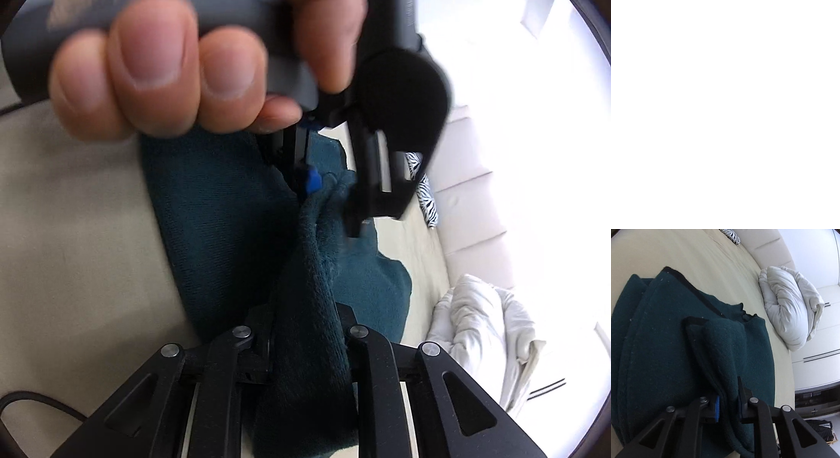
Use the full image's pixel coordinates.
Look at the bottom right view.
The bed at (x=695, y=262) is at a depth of 18.1 cm.
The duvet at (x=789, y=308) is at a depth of 48.4 cm.
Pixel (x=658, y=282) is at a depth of 8.9 cm.
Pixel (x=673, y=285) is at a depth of 10.8 cm.
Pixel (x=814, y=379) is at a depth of 133.0 cm.
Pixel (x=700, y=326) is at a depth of 11.7 cm.
